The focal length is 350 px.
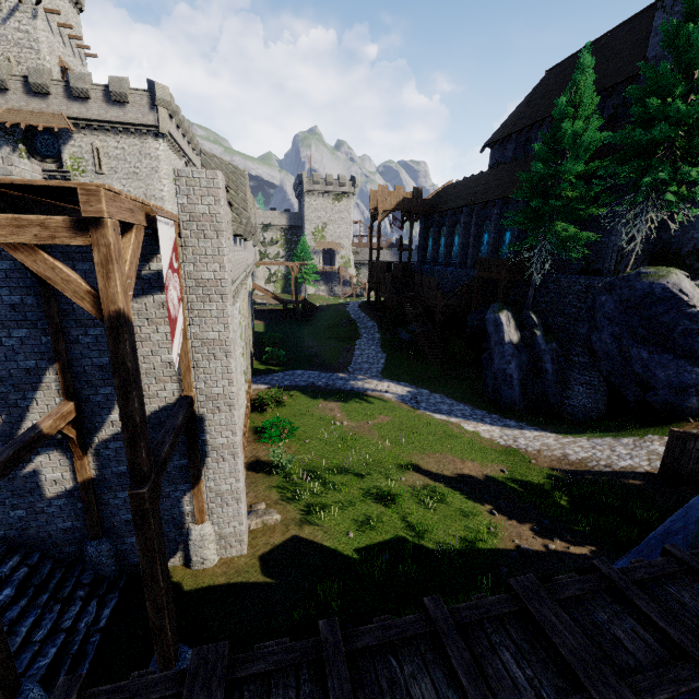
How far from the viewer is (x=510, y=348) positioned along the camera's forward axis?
21.7 meters

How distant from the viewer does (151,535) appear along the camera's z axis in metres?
5.73

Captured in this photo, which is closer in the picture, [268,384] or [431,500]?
[431,500]

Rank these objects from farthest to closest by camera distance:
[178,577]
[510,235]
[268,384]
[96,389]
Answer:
1. [510,235]
2. [268,384]
3. [178,577]
4. [96,389]

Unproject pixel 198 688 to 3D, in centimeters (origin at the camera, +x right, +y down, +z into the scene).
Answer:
(-113, 254, 262)

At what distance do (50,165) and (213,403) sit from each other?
3767 cm

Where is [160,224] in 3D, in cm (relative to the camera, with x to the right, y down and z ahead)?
(-327, -216, 604)

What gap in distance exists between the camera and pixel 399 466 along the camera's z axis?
1570cm

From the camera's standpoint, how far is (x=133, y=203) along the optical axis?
17.5 ft

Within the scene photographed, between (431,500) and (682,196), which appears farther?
(682,196)

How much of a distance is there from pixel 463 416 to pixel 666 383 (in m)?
9.49

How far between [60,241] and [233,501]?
27.0 feet

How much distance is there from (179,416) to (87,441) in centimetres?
322

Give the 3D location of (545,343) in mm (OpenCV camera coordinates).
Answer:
(12034, -369, 21453)

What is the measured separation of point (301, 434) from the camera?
18469 mm

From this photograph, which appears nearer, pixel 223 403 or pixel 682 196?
pixel 223 403

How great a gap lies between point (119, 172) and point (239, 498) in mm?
36317

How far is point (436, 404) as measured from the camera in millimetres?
22500

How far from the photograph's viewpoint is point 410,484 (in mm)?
14328

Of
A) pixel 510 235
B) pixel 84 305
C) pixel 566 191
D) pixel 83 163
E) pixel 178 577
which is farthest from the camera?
pixel 83 163

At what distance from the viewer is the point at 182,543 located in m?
10.2

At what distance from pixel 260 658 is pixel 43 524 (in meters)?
9.85

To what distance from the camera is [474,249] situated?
3284cm
